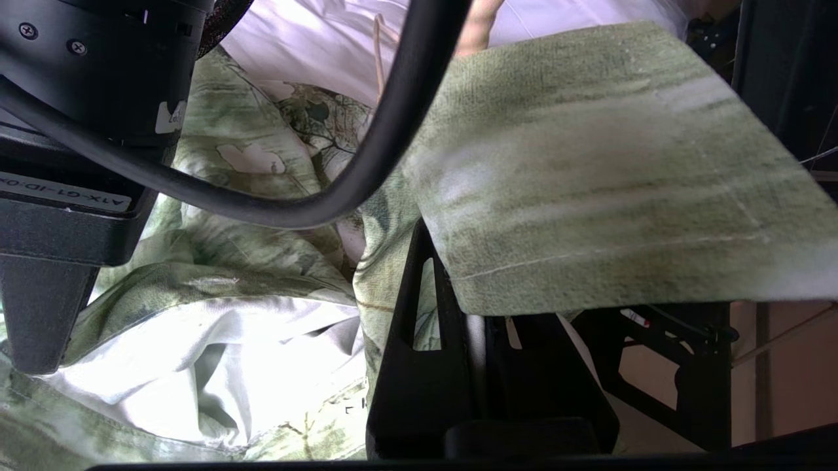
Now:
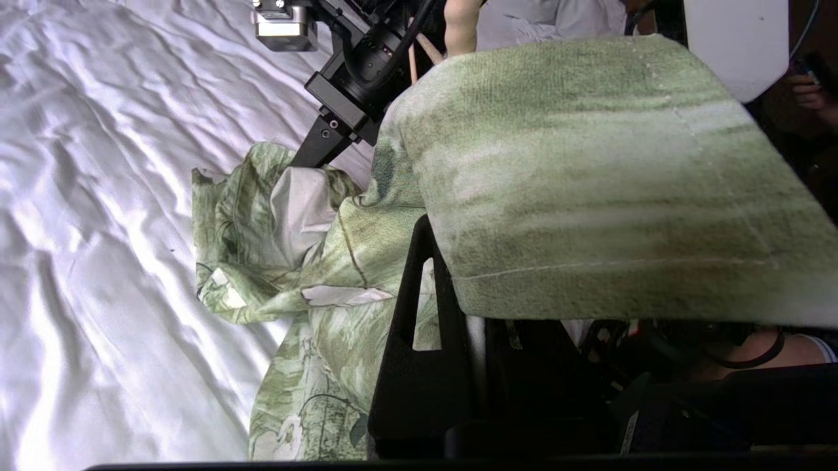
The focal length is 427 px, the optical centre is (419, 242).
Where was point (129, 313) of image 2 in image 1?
out of view
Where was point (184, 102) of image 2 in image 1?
out of view
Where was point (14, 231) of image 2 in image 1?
out of view
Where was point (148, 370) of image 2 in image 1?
out of view
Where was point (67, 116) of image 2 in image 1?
out of view
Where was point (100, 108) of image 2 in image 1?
out of view
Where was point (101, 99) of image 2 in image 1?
out of view
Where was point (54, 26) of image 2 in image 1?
out of view
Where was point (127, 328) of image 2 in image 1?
out of view
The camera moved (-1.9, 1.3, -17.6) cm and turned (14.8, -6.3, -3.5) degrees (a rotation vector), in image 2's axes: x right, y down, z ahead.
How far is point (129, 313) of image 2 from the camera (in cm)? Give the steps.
Same point in image 1: out of view, so can't triangulate
Estimated depth ≈ 36.7 cm
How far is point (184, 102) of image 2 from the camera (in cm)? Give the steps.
Same point in image 1: out of view, so can't triangulate
Estimated depth ≈ 53.7 cm
